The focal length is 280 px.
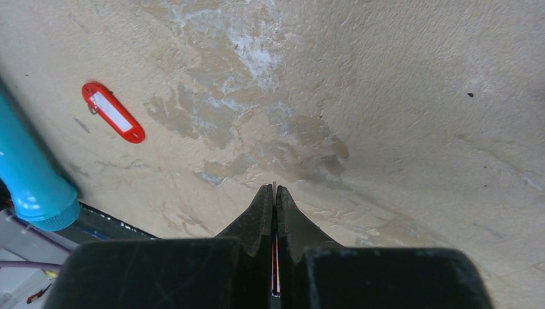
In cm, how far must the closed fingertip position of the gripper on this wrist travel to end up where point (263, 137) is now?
3.9

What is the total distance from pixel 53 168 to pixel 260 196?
0.26 m

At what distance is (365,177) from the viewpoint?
0.493ft

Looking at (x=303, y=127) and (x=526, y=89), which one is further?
(x=303, y=127)

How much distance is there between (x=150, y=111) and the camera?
0.18 metres

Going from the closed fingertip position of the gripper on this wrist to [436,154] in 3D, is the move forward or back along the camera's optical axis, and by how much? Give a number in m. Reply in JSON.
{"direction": "back", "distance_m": 0.021}

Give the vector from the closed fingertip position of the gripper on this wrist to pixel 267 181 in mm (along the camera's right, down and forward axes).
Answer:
(-5, -11, 33)

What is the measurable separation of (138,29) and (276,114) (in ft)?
0.27

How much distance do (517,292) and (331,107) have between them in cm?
16.4

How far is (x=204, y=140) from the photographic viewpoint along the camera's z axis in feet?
0.58

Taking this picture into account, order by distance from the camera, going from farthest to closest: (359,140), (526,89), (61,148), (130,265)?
(61,148), (359,140), (526,89), (130,265)

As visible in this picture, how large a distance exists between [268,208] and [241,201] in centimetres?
10.1

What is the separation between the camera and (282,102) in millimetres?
138

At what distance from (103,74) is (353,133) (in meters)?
0.15

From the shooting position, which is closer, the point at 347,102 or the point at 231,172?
the point at 347,102

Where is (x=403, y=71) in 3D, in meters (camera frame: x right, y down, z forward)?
(0.050, -0.034, 0.109)

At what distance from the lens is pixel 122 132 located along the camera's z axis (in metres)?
0.20

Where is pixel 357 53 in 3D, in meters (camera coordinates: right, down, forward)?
(0.032, -0.042, 0.111)

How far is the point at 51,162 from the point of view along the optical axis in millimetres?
280

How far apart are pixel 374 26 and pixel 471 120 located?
5.5 centimetres

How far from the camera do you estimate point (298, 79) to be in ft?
0.42

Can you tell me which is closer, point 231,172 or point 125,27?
point 125,27

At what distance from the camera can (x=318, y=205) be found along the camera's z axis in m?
0.18

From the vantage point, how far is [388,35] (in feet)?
0.34

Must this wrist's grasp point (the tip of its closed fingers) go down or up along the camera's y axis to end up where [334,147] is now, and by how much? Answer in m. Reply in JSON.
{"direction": "up", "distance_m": 0.032}

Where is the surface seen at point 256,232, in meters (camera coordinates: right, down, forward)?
(-0.006, 0.023, 0.085)

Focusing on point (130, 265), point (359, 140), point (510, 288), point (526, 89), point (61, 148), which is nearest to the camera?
point (130, 265)
